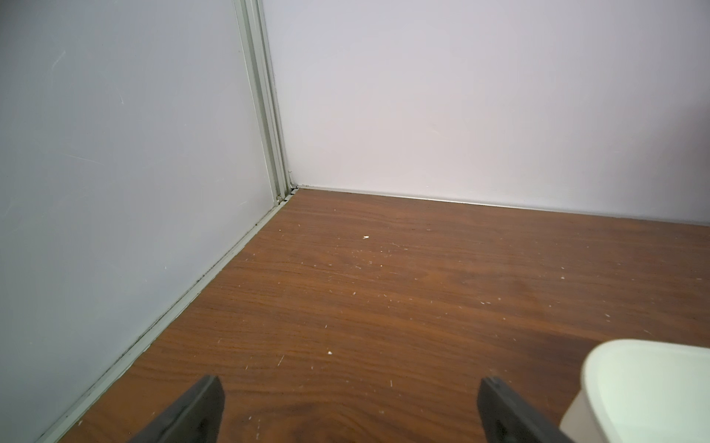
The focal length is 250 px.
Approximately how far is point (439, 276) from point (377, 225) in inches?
4.86

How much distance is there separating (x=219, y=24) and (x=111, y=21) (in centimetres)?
14.7

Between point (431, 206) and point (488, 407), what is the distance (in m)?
0.362

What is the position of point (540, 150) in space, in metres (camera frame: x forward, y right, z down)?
(0.396, 0.296, -0.132)

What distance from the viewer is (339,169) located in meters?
0.489

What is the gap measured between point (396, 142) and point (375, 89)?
0.088 m

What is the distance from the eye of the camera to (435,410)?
0.181 metres

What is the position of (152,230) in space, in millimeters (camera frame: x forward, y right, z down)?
(281, -230, -9)

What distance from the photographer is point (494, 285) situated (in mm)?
274

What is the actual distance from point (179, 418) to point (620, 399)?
0.244 m

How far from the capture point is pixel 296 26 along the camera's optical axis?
0.393 meters

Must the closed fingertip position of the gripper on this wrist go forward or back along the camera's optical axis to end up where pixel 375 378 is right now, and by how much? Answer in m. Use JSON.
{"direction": "forward", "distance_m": 0.104}

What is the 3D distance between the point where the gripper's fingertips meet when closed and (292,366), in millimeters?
133

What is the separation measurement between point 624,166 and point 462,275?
1.098 feet

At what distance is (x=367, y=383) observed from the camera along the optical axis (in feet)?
0.643

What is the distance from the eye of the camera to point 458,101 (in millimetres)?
392

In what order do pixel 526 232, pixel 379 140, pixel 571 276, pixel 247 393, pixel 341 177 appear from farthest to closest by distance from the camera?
pixel 341 177 > pixel 379 140 > pixel 526 232 > pixel 571 276 > pixel 247 393

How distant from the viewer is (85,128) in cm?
21.8

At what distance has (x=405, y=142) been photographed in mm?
439

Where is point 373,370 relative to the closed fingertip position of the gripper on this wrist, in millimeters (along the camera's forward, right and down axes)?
(109, 15, 51)

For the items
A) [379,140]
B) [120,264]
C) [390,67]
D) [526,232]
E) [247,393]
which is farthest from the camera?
[379,140]

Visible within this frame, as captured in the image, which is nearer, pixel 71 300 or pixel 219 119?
pixel 71 300

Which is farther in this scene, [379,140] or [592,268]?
[379,140]

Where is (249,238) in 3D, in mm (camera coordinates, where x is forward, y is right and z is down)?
(362, -154, 0)

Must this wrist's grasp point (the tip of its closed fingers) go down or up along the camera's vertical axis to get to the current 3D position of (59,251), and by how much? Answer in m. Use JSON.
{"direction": "up", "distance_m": 0.041}

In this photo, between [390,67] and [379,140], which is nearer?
[390,67]

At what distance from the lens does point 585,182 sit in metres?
0.402
